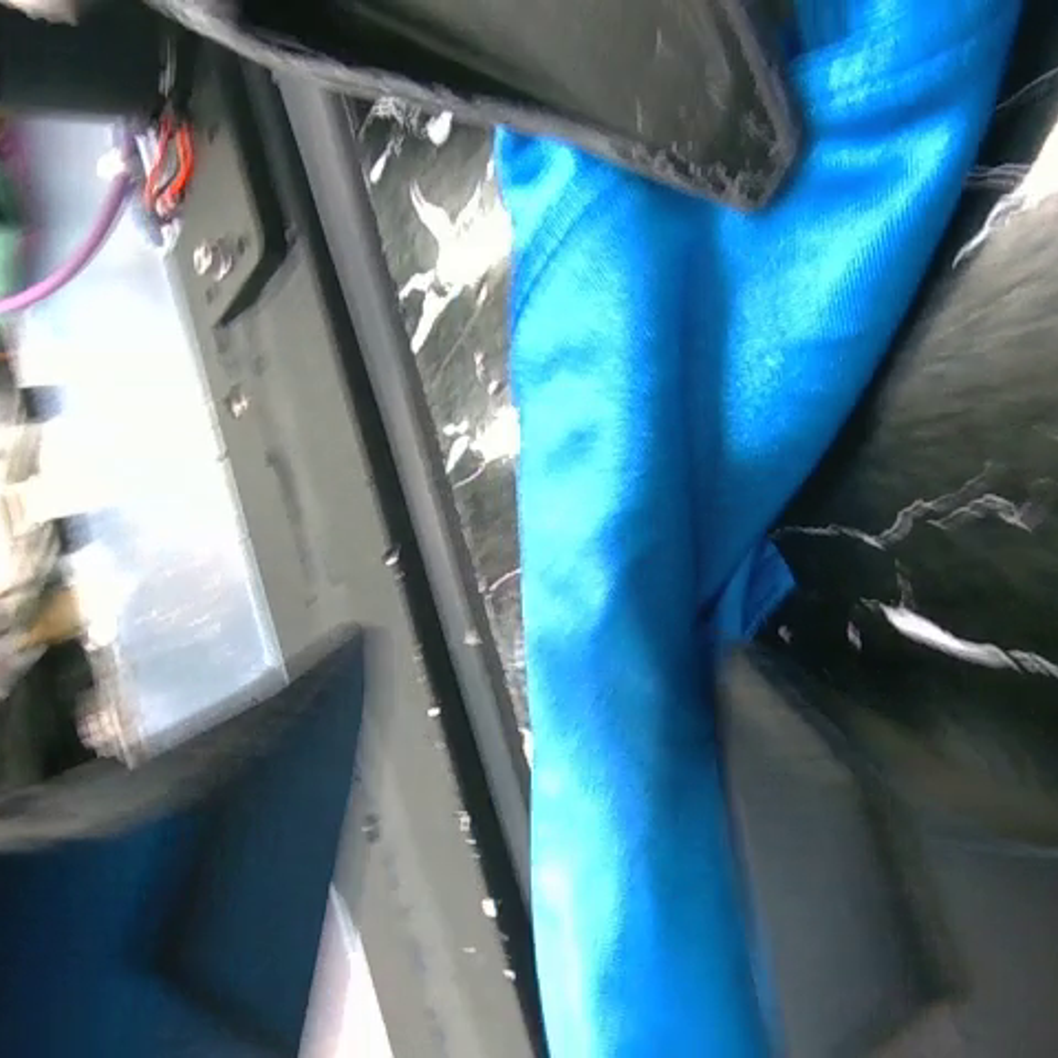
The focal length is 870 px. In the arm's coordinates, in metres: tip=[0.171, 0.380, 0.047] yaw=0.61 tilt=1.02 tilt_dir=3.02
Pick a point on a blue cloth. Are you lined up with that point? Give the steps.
Blue cloth: at (697, 340)
Going straight down, the gripper lands at: (547, 647)
Error right in the image ≈ 0.018 m
Error up in the image ≈ 0.052 m
Image right, in the arm's axes = (cos(yaw), sin(yaw)) = (cos(0.61), sin(0.61)) = (0.820, 0.573)
Image up, in the arm's axes = (-sin(yaw), cos(yaw)) = (-0.573, 0.820)
Move = error right * image right + error up * image up = 0.018 * (0.820, 0.573) + 0.052 * (-0.573, 0.820) = (-0.015, 0.053) m
Target = tip + move = (0.171, 0.380) + (-0.015, 0.053) = (0.156, 0.433) m
Length of the move = sqrt((-0.015)^2 + 0.053^2) = 0.055 m
Lined up (within 0.02 m)? 0.055 >= 0.02, so no
